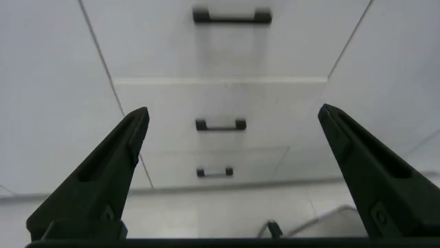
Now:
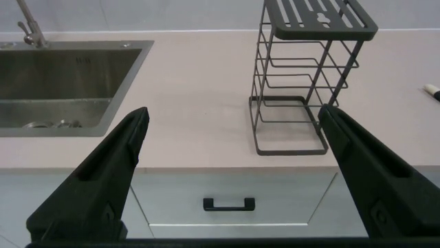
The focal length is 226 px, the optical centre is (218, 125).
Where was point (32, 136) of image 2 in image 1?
out of view
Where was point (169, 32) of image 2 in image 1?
out of view
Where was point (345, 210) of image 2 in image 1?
[383, 37]
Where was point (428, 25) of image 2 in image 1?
out of view
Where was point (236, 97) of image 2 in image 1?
out of view
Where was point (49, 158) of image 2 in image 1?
out of view
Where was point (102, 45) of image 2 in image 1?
out of view
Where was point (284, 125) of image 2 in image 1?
out of view
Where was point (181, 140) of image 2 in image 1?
out of view
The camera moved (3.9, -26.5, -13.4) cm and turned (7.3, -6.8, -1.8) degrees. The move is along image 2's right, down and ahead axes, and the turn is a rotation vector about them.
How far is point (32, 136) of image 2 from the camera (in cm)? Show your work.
Match in image 1: out of view, so can't triangulate
Estimated depth: about 40.5 cm
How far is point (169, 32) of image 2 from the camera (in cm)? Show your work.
Match in image 1: out of view, so can't triangulate
Estimated depth: about 78.3 cm
